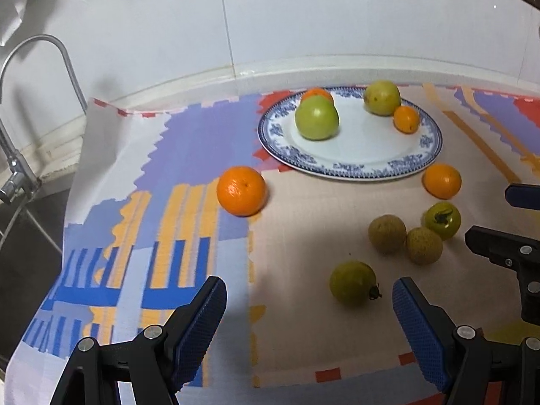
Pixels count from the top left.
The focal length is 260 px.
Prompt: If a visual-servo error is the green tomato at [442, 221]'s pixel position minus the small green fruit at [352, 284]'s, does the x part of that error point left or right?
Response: Right.

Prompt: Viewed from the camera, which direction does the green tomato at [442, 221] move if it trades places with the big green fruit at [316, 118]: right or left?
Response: Left.

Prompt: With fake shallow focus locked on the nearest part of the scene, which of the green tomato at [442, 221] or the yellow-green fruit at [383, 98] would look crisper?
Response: The green tomato.

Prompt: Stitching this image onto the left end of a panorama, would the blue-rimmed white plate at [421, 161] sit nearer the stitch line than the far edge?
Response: Yes.

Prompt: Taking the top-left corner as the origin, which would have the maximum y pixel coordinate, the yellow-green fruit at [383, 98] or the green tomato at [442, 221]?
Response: The green tomato.

